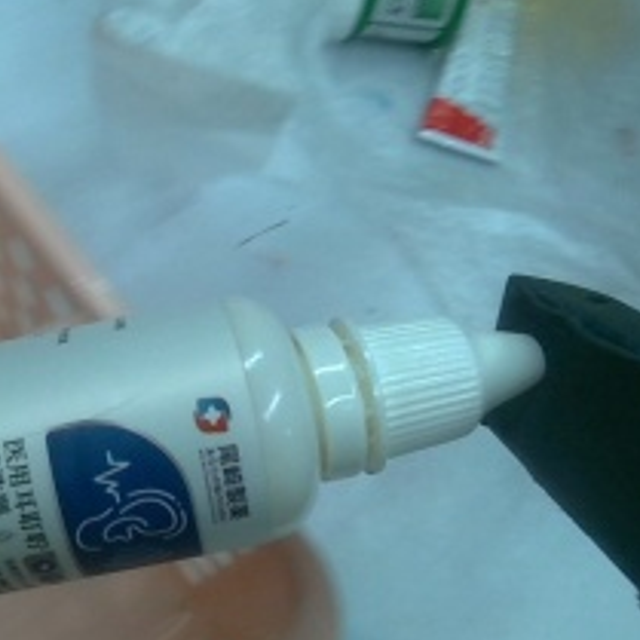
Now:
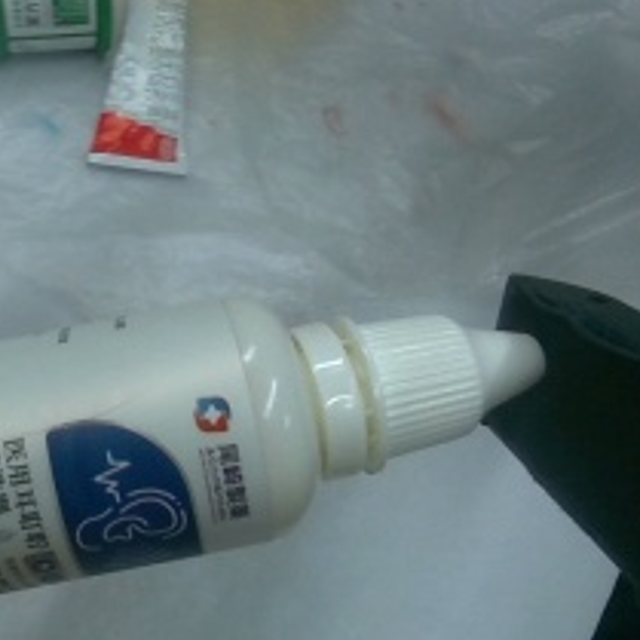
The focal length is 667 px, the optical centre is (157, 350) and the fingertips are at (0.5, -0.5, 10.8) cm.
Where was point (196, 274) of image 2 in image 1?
[504, 246]
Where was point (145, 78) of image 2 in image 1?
[476, 74]
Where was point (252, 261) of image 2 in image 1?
[552, 244]
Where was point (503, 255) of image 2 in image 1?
out of view
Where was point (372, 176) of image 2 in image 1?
out of view
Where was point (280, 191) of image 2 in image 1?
[576, 191]
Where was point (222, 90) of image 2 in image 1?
[531, 97]
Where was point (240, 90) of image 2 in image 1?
[547, 100]
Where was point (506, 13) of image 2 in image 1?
out of view
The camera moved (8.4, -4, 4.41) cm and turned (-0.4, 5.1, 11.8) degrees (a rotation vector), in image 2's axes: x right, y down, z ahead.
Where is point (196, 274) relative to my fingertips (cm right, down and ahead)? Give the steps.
Same point in image 1: (504, 246)
Lens distortion: small
Corrected for the turn = (504, 246) rotated by (0.4, -5.1, -11.8) degrees = (405, 185)
Parallax in x = 405 - 196 = 209 px
Pixels from centre = 405 - 157 = 248 px
Depth = (focal length * move right - pixels from centre * move ahead) / parallax = (667 * 8.4 - 248 * 4.41) / 209 = (5602.8 - 1093.68) / 209 = 4509.12 / 209 = 21.6 cm
Right of the camera = (x - centre x) * depth / focal length = (196 - 157) * 21.6 / 667 = 1.3 cm
Down from the camera = (y - centre y) * depth / focal length = (274 - 350) * 21.6 / 667 = -2.5 cm
Offset = (right, down, depth) - fingertips = (1.3, -2.5, 21.6) - (0.5, -0.5, 10.8) = (0.8, -2.0, 10.8) cm
Between the fingers? no
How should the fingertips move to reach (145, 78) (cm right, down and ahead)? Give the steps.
Same point in image 1: (476, 74)
Lens distortion: small
Corrected for the turn = (476, 74) rotated by (0.4, -5.1, -11.8) degrees = (346, 26)
Parallax in x = 346 - 145 = 201 px
Pixels from centre = 346 - 157 = 189 px
Depth = (focal length * move right - pixels from centre * move ahead) / parallax = (667 * 8.4 - 189 * 4.41) / 201 = (5602.8 - 833.49) / 201 = 4769.31 / 201 = 23.7 cm
Right of the camera = (x - centre x) * depth / focal length = (145 - 157) * 23.7 / 667 = -0.4 cm
Down from the camera = (y - centre y) * depth / focal length = (78 - 350) * 23.7 / 667 = -9.7 cm
Offset = (right, down, depth) - fingertips = (-0.4, -9.7, 23.7) - (0.5, -0.5, 10.8) = (-0.9, -9.2, 12.9) cm
Between the fingers? no
